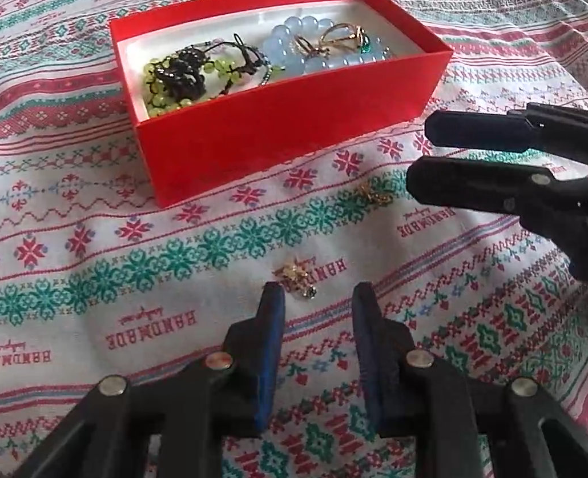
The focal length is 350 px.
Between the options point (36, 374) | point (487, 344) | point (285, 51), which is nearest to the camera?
point (36, 374)

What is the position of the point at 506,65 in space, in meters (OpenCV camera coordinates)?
(0.210, -0.168, 0.269)

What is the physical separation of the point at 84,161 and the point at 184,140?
3.13 inches

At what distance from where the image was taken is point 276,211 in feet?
0.54

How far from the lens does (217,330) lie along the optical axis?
137mm

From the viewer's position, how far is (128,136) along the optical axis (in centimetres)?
18.0

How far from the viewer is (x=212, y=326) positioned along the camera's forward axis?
138 millimetres

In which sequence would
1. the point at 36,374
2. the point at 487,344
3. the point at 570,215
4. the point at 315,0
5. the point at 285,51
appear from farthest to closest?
1. the point at 315,0
2. the point at 285,51
3. the point at 487,344
4. the point at 36,374
5. the point at 570,215

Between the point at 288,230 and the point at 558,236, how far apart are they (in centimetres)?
11.3

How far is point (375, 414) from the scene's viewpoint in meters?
0.07

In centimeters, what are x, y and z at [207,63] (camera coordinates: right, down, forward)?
(-4.3, -8.3, 14.9)

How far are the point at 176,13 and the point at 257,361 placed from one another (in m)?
0.18

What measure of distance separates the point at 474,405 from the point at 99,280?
144 millimetres

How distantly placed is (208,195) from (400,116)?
127 millimetres

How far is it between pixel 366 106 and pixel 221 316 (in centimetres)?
12.9

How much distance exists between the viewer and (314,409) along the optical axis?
0.12m

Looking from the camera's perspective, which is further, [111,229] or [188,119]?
[111,229]

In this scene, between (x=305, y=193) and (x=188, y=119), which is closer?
(x=188, y=119)

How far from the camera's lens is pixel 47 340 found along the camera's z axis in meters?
0.12

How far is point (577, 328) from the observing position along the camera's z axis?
134 millimetres

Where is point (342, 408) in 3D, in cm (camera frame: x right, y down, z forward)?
(1.7, 6.5, 12.1)

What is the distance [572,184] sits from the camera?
0.282ft
